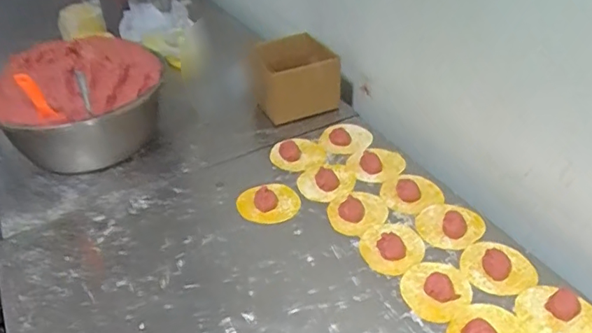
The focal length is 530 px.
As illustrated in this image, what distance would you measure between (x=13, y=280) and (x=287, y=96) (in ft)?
1.565

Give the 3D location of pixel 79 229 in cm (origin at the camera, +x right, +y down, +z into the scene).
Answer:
(-30.1, 8.8, 73.7)

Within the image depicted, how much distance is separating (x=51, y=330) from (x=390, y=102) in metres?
0.621

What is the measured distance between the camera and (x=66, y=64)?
81.3 cm

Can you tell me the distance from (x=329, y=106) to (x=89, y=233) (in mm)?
438

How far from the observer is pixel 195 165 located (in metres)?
0.841

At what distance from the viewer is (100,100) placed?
769 millimetres

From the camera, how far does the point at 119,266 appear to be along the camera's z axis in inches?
27.17

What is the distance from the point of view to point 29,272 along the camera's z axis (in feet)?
2.247

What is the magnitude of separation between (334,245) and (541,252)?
0.896 ft

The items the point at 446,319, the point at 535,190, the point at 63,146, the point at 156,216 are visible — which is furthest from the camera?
the point at 63,146

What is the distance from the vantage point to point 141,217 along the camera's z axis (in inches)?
29.19

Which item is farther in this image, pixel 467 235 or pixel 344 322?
pixel 467 235

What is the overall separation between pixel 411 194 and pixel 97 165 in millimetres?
505

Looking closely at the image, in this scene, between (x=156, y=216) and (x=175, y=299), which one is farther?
(x=156, y=216)

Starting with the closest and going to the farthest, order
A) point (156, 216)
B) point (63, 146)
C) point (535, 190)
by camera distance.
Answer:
1. point (535, 190)
2. point (156, 216)
3. point (63, 146)

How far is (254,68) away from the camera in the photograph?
845mm

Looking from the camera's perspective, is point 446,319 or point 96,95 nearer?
point 446,319

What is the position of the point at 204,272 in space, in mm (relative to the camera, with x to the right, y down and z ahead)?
(-117, 135, 677)

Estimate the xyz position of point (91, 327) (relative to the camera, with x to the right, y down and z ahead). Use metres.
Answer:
(-0.240, 0.189, 0.621)

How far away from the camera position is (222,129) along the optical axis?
0.920 meters

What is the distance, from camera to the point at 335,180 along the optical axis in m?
0.775

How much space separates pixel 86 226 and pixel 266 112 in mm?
329
